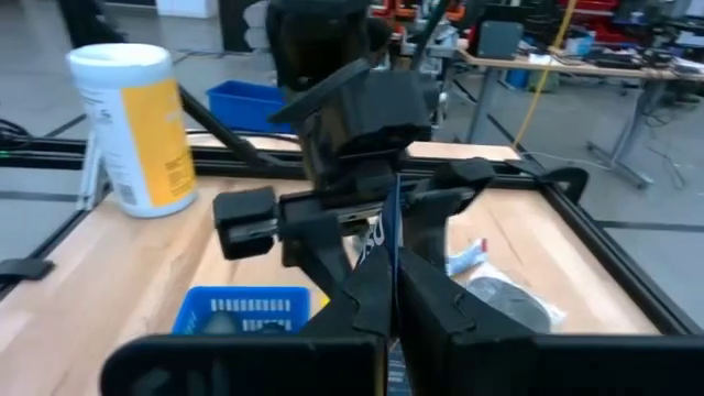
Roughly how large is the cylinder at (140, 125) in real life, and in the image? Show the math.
Actual size ≈ 22.4 cm
Opposite edges: (114, 44), (168, 213)
Size in pixels = sqrt((168 - 114)^2 + (213 - 44)^2) = 177 px
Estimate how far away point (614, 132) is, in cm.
330.4
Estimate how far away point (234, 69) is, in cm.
376.3
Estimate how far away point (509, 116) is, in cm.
346.1
